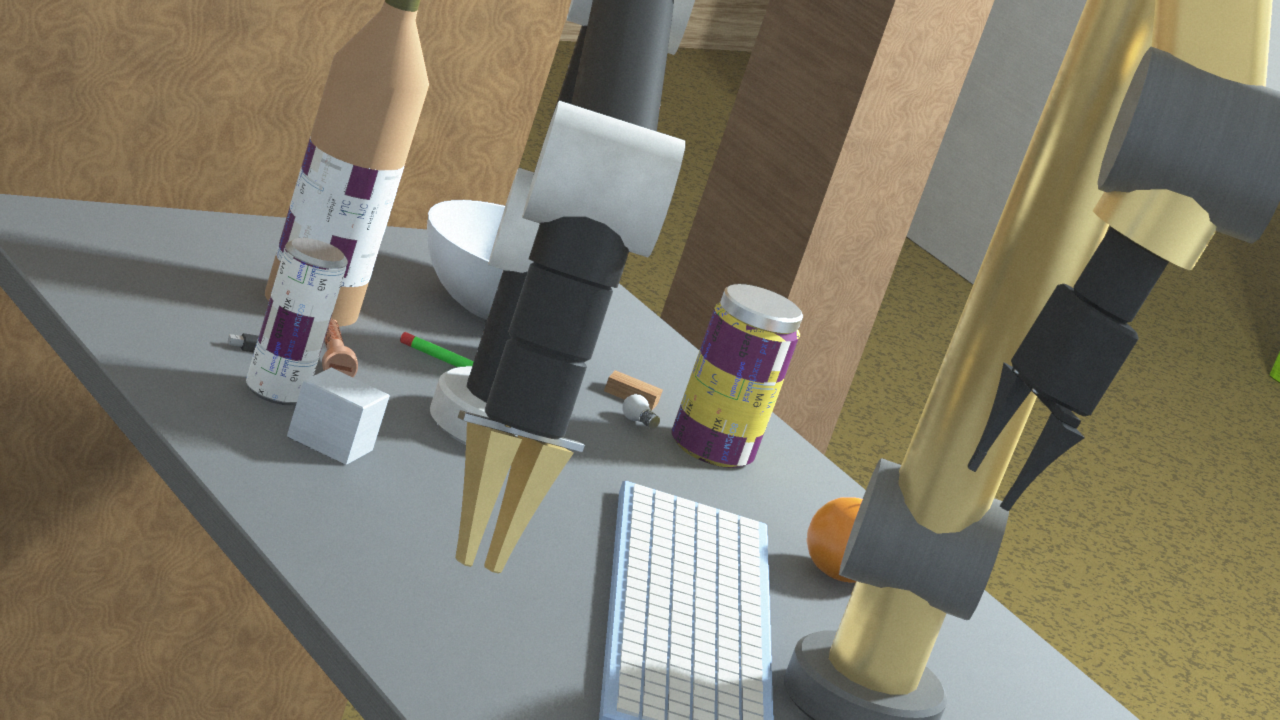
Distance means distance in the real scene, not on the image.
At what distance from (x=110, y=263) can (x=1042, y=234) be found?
0.947m

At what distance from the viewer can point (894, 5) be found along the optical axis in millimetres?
3866

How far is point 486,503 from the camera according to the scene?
2.051 m

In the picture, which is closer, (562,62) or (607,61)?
(607,61)

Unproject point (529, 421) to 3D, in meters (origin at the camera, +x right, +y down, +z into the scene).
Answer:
(-0.077, 0.043, 2.035)

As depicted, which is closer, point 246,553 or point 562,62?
point 246,553

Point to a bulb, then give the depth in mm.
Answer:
(640,411), 2637 mm

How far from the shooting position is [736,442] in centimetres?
260.5

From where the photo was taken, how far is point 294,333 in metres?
2.407

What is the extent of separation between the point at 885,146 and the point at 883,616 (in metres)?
1.862

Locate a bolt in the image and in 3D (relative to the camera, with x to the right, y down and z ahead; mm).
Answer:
(338, 352), at (-260, -6, 2504)

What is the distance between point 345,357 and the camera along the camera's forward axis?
8.223ft

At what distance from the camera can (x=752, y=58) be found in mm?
4097

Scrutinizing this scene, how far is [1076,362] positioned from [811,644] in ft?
1.622

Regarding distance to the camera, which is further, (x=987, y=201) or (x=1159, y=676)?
(x=987, y=201)

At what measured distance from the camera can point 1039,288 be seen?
2050 mm

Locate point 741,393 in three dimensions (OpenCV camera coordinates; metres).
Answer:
(0.090, 0.030, 2.586)

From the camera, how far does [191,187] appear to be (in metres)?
2.954

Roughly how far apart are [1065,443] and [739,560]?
0.625 meters
